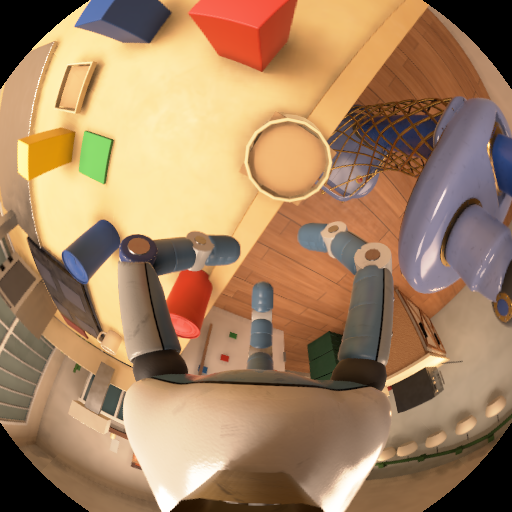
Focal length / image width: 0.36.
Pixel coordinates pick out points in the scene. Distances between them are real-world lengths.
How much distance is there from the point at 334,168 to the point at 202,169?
74.1 cm

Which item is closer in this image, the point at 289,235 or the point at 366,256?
the point at 366,256

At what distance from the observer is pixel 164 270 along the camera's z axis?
78 mm

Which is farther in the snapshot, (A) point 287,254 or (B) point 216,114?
(A) point 287,254

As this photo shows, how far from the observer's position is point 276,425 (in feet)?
0.063

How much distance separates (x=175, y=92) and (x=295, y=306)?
189.8 cm

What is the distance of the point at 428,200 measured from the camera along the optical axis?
205 mm

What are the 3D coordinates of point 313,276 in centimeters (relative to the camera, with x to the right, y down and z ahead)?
(51.1, 18.2, 157.5)

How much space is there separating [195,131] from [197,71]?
0.098 meters

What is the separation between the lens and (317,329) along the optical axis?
2.097 m

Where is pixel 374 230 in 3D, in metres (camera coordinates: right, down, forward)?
(0.957, -0.206, 1.263)

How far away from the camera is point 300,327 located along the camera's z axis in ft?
6.795

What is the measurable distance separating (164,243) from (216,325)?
6.014 ft

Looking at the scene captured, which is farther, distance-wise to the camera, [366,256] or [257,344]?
[257,344]

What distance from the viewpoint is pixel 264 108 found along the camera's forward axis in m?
0.191

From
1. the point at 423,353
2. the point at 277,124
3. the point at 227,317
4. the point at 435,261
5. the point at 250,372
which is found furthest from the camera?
the point at 227,317

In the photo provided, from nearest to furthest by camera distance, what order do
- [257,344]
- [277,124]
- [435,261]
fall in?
[257,344]
[277,124]
[435,261]

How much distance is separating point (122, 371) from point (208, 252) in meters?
1.604

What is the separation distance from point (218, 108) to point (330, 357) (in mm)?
2389

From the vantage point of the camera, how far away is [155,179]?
0.255m

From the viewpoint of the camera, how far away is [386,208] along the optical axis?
3.747 ft

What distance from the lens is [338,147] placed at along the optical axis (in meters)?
0.737

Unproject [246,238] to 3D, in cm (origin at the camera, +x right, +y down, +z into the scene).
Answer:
(-1.6, -2.9, 30.3)
